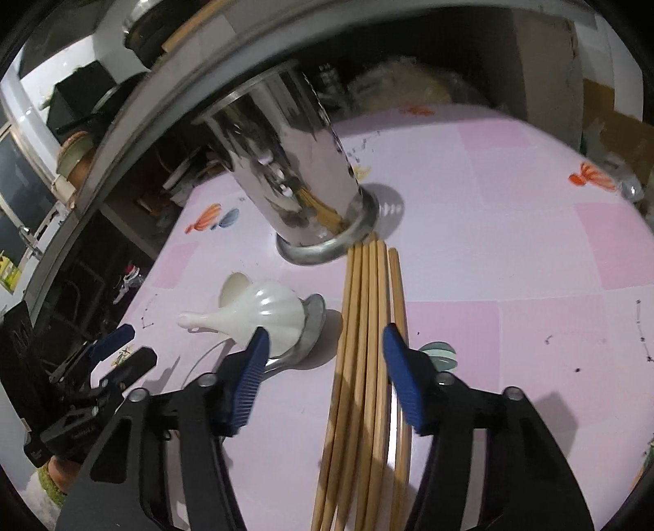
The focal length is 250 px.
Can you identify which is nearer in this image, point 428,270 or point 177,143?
point 428,270

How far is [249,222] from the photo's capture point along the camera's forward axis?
350 mm

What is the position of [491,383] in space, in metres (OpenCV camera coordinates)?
(0.106, 0.073, 0.122)

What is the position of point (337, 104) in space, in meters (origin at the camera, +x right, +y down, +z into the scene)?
(0.034, -0.415, 0.531)

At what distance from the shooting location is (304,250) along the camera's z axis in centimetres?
24.8

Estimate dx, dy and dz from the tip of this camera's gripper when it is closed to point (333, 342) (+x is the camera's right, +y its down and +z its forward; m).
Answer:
(0.006, 0.021, 0.062)

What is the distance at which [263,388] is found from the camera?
0.623 ft

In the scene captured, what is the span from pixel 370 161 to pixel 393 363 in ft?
0.937

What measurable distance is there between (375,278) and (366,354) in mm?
62

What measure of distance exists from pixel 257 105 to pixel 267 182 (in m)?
0.063

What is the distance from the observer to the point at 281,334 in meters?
0.197

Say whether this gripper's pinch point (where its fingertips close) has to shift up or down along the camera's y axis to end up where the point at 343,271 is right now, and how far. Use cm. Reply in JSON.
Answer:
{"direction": "up", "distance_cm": 3.5}

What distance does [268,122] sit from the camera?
0.148 meters

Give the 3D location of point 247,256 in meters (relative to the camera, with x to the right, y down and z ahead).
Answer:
(-0.095, -0.016, 0.304)

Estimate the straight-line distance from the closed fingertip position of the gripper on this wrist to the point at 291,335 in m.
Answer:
0.073

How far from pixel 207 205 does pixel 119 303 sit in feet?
3.706

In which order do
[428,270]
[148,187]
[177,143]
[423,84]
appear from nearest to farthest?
[428,270] < [423,84] < [148,187] < [177,143]

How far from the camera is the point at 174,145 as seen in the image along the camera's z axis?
1009mm

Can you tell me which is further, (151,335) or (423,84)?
(423,84)

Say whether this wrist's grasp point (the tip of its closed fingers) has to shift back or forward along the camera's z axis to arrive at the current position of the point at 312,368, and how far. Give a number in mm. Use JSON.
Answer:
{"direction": "forward", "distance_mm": 56}

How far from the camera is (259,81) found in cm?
12.7

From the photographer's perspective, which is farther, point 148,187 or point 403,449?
point 148,187

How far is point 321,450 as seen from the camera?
0.142 metres

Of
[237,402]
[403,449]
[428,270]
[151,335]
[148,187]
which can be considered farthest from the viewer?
[148,187]

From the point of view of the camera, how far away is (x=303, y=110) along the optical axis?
0.513 ft

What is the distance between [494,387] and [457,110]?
1.350 ft

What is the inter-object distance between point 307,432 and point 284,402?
1.25 inches
